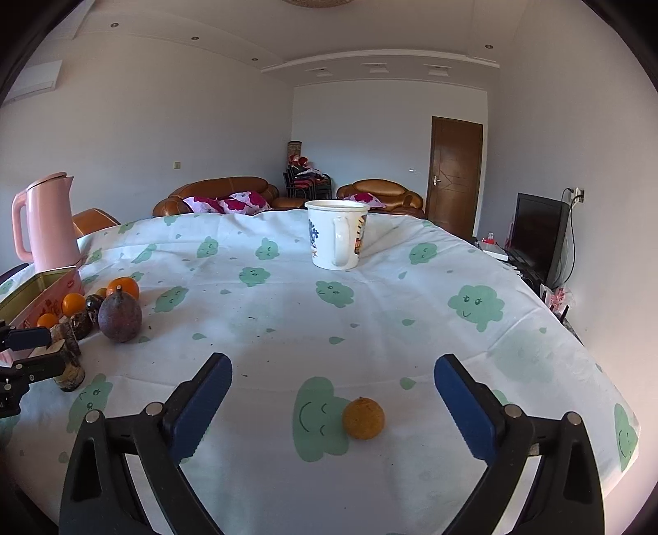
Farther one, the spot at [164, 329] or the spot at [320, 140]?
The spot at [320, 140].
Ranking the spot at [350, 119] and the spot at [373, 69] by distance from the camera, which comes out farther?
The spot at [350, 119].
Check if the spot at [349, 275] is closer to camera than the spot at [501, 126]. Return a boolean.
True
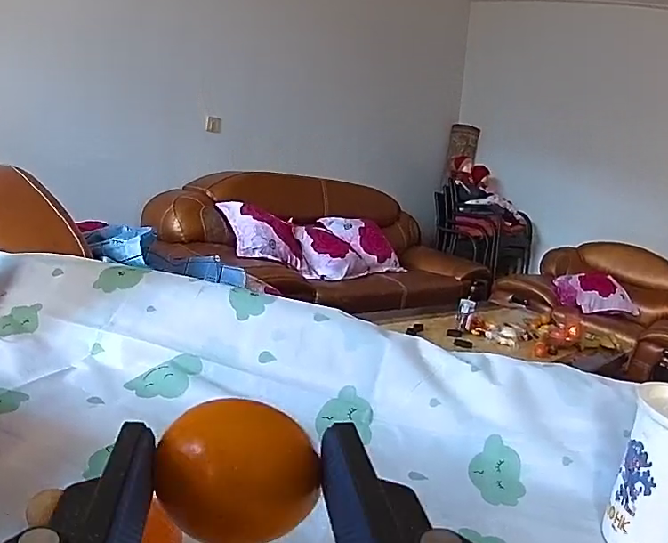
Farther one, the spot at [142, 206] or the spot at [338, 164]?
The spot at [338, 164].
Ranking the spot at [159, 138] and the spot at [146, 503] by distance from the camera, which comes out farther?
The spot at [159, 138].
Check if the spot at [160, 147] is closer to camera than the spot at [660, 22]. Return a boolean.
True
